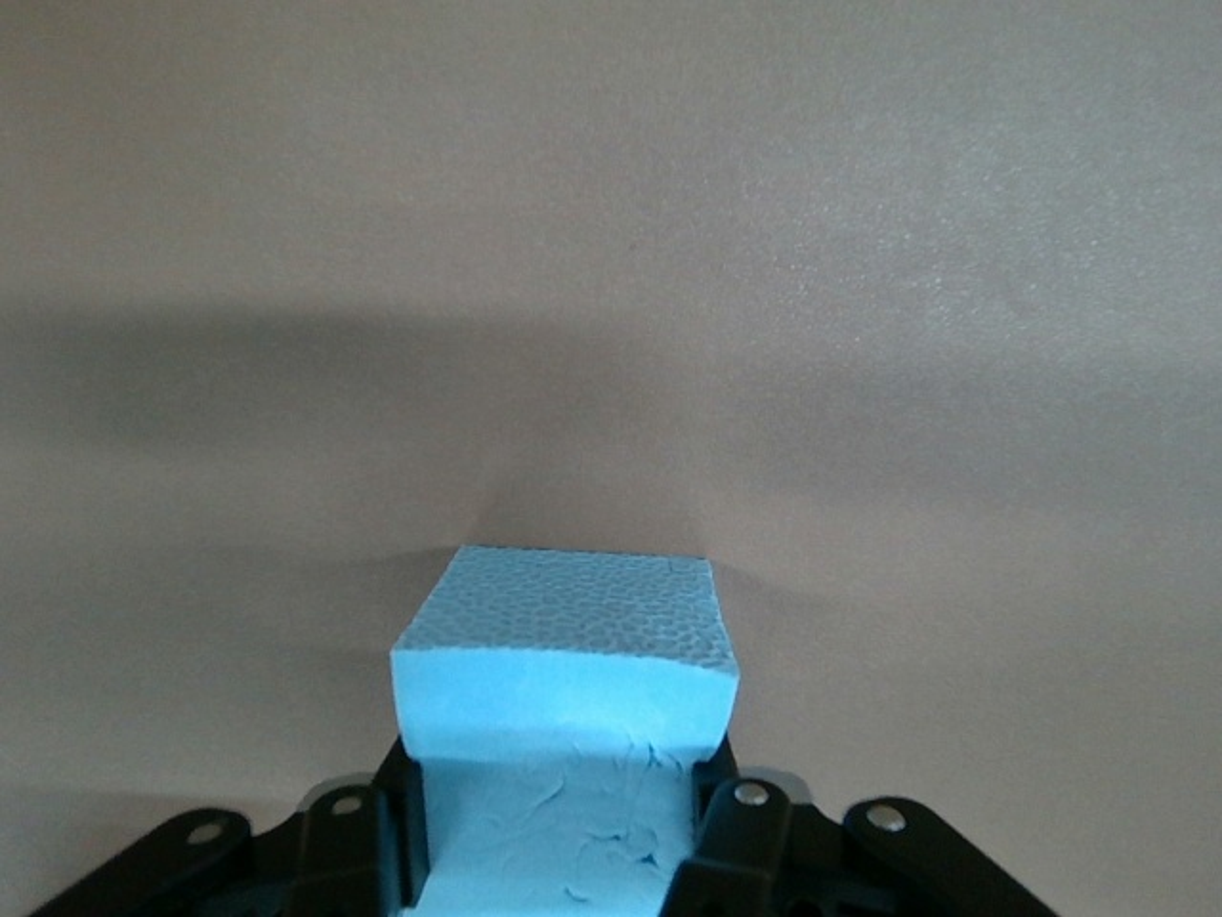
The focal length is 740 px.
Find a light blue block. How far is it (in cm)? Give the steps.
Location: (566, 679)
Edges: (403, 732), (724, 732)
Apparent span = 724 - 403 = 321 px
Actual span: about 5.3 cm
Distance = focal length * actual span / apparent span = 740 * 5.3 / 321 = 12.2 cm
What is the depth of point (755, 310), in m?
0.17
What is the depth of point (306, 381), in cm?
17.1
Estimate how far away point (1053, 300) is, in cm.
16.4
